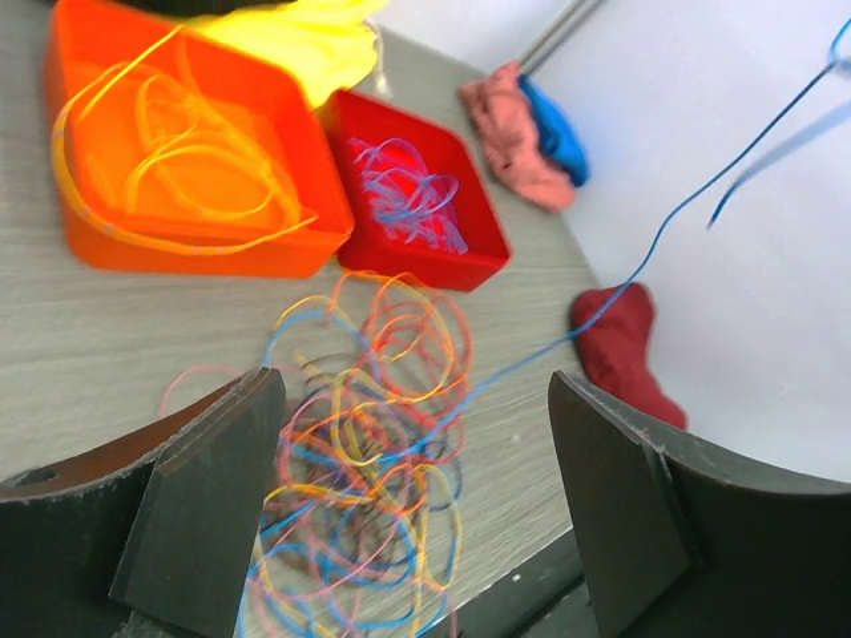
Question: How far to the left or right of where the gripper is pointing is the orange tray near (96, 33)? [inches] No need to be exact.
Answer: left 9

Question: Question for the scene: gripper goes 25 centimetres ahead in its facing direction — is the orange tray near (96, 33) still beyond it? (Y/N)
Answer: Y

